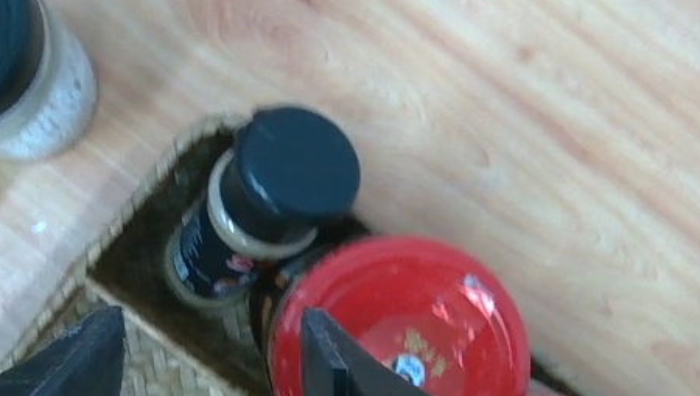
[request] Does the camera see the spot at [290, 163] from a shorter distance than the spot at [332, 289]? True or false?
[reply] False.
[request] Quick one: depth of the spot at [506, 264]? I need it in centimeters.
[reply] Approx. 32.1 cm.
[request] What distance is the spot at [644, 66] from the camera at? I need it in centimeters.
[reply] Approx. 33.7 cm.
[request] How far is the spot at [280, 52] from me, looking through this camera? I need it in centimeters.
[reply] Approx. 30.5 cm.
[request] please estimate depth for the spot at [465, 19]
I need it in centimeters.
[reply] Approx. 32.2 cm.
